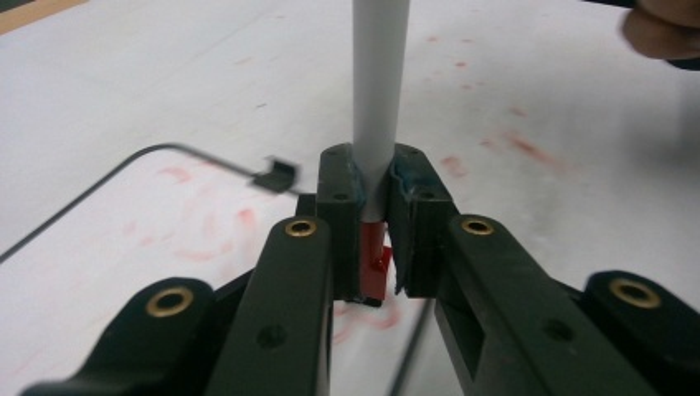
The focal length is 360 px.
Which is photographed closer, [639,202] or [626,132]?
[639,202]

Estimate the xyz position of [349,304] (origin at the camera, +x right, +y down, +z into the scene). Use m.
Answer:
(0.000, 0.040, 0.134)

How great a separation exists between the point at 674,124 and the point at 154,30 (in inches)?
14.45

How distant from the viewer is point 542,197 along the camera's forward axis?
0.567 ft

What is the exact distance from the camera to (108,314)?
130 millimetres

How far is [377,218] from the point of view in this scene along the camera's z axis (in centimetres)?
10.2

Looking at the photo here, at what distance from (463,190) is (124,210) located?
158mm

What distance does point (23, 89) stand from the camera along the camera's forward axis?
228 millimetres

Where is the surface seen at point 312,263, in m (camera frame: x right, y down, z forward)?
(-0.006, 0.011, 0.062)

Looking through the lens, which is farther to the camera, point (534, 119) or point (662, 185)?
point (534, 119)

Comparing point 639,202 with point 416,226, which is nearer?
point 416,226

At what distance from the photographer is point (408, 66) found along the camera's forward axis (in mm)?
249

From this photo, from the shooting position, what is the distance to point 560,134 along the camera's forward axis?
0.204 metres

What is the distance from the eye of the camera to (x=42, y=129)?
20.2 centimetres

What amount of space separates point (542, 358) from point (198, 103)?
22.6 cm

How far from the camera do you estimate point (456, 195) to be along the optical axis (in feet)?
0.566

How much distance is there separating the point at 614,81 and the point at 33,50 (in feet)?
1.349

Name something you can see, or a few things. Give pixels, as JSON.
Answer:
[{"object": "white marker", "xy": [378, 81]}]
